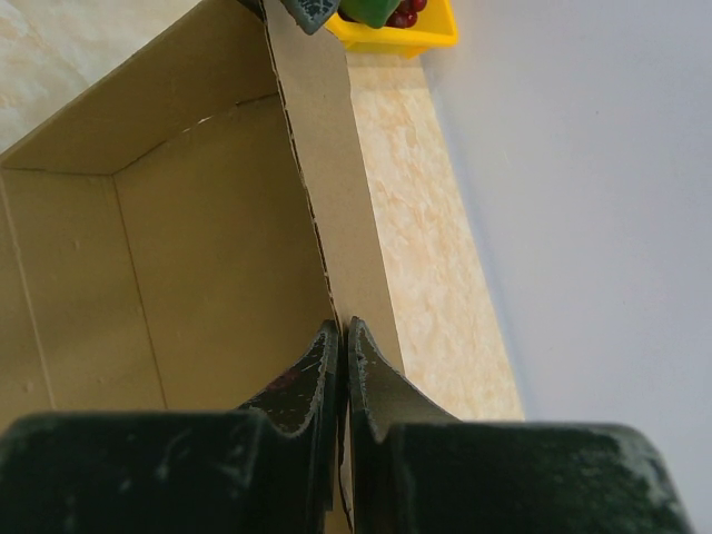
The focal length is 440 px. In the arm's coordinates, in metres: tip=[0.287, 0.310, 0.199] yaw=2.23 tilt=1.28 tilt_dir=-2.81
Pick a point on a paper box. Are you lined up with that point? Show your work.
Paper box: pixel (186, 217)
Where the gripper would land, going straight down: (132, 354)
Offset right in the picture ~ -0.006 m (measured parallel to the ground, though from here the point appears right of the landing spot)
Offset up in the picture ~ 0.071 m
Picture right, in the arm's axes = (cos(yaw), sin(yaw)) = (cos(2.23), sin(2.23)) = (-0.612, 0.790)
Picture up, in the arm's axes = (-sin(yaw), cos(yaw)) = (-0.790, -0.612)
Move = offset right * picture right + offset up * picture up = -0.006 * (-0.612, 0.790) + 0.071 * (-0.790, -0.612) = (-0.052, -0.048) m
Goal = tip + move = (0.287, 0.310) + (-0.052, -0.048) = (0.235, 0.262) m
Distance to move = sqrt((-0.052)**2 + (-0.048)**2) = 0.071 m
Lined up (within 0.02 m)? 0.071 >= 0.02, so no
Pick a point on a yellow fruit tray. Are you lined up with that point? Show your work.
Yellow fruit tray: pixel (408, 39)
Where the gripper would land, going straight down: (132, 354)
Offset right in the picture ~ 0.204 m
Offset up in the picture ~ 0.332 m
Picture right, in the arm's axes = (cos(yaw), sin(yaw)) = (cos(2.23), sin(2.23)) = (-0.612, 0.790)
Picture up, in the arm's axes = (-sin(yaw), cos(yaw)) = (-0.790, -0.612)
Move = offset right * picture right + offset up * picture up = 0.204 * (-0.612, 0.790) + 0.332 * (-0.790, -0.612) = (-0.387, -0.042) m
Goal = tip + move = (0.287, 0.310) + (-0.387, -0.042) = (-0.100, 0.268) m
Distance to move = sqrt((-0.387)**2 + (-0.042)**2) = 0.389 m
Lined up (within 0.02 m)? 0.389 >= 0.02, so no
